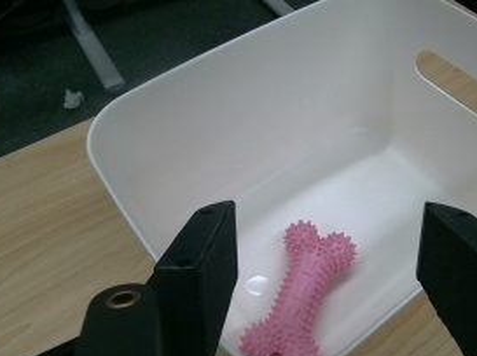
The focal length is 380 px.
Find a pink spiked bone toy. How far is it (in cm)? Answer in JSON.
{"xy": [280, 335], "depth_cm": 25.9}
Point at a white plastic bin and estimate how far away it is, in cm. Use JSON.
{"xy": [297, 126], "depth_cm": 34.6}
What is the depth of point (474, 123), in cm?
30.1
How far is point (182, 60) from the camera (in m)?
1.428
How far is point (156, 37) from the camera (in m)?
1.489
